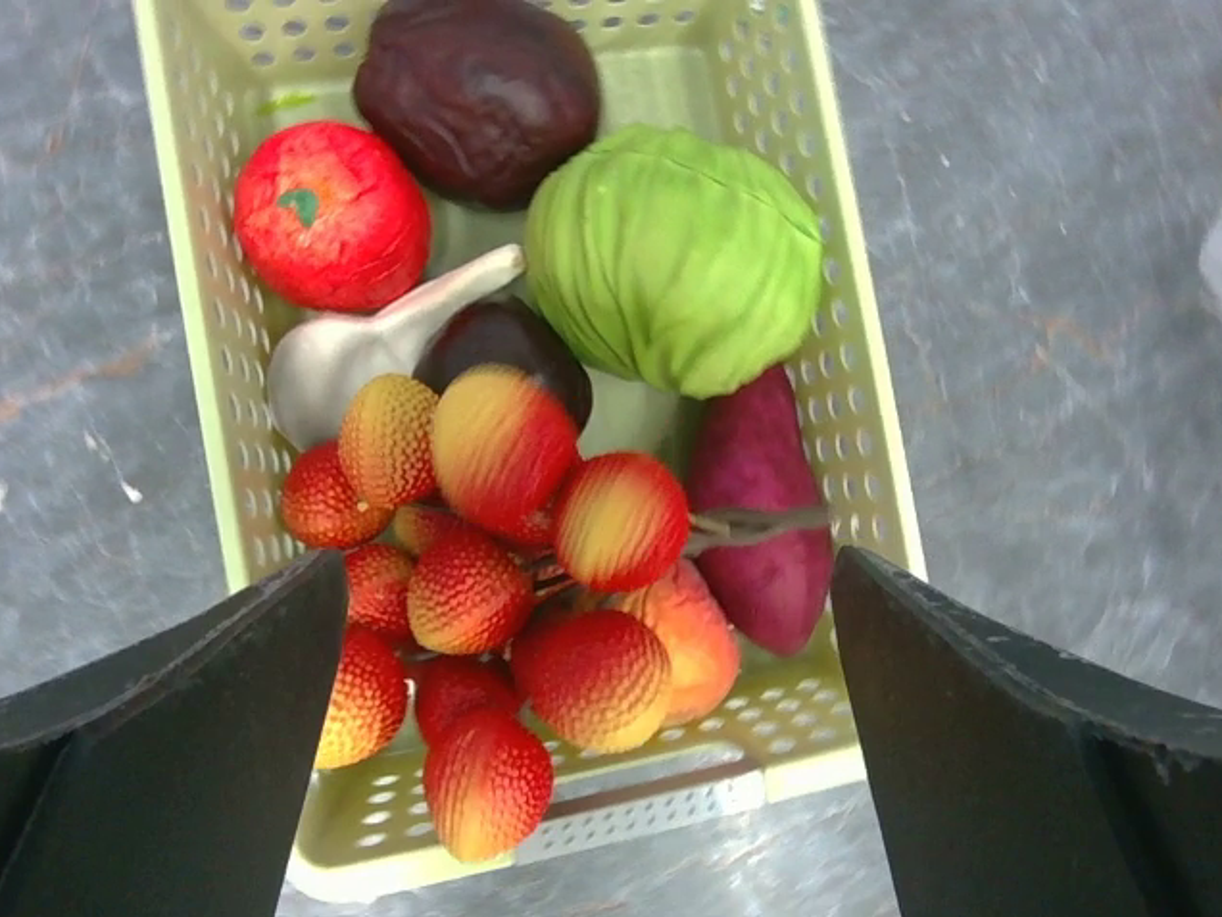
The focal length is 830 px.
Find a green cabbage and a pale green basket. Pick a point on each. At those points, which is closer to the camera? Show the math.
Green cabbage: at (669, 225), depth ≈ 24.1 cm
Pale green basket: at (715, 66), depth ≈ 34.0 cm
Compare the depths: 24.1 < 34.0
Answer: green cabbage
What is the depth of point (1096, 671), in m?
0.09
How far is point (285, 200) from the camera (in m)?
0.26
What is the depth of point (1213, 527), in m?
0.38
